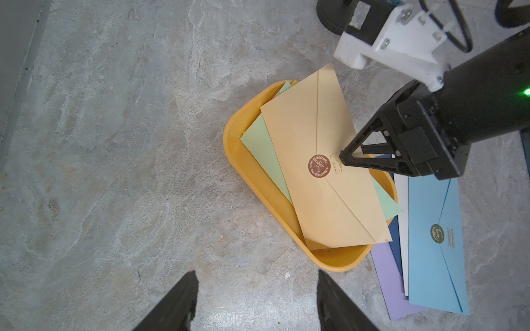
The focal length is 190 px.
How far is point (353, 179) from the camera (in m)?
0.253
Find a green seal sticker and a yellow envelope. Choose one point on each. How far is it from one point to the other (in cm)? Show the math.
Green seal sticker: pixel (437, 231), depth: about 32.5 cm
Yellow envelope: pixel (308, 120), depth: about 26.9 cm
Difference across the image: about 29.5 cm
Depth difference = 32.5 - 26.9 = 5.6 cm
Total distance = sqrt(difference across the image^2 + depth difference^2) = sqrt(29.5^2 + 5.6^2) = 30.0 cm
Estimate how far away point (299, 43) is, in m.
0.366
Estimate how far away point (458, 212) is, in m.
0.338
